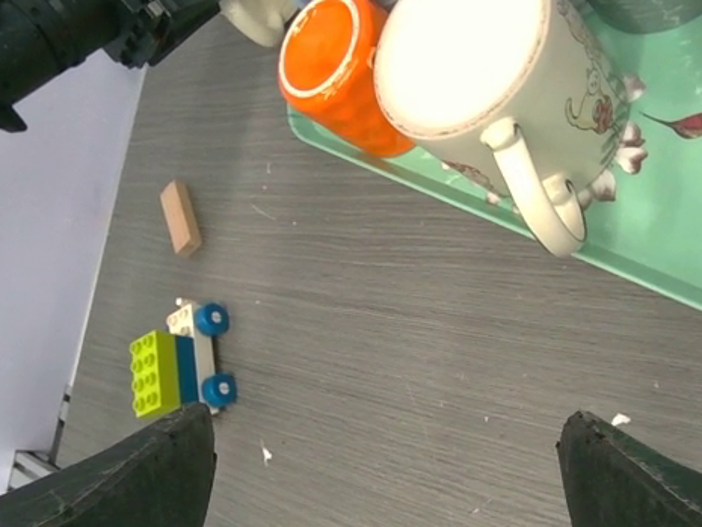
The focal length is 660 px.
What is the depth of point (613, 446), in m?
0.116
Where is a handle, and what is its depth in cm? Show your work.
Pixel: (545, 201)
Opposite edges: (496, 121), (575, 252)
Size in pixels = sqrt((575 - 496)^2 + (252 - 121)^2) = 153 px
Physical size ≈ 7.6 cm
Distance from the camera = focal length * physical size / size in pixels = 660 * 7.6 / 153 = 32.8 cm
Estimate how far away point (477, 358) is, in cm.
41.7
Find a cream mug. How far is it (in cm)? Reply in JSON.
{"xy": [501, 89], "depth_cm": 29.8}
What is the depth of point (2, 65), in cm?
40.0
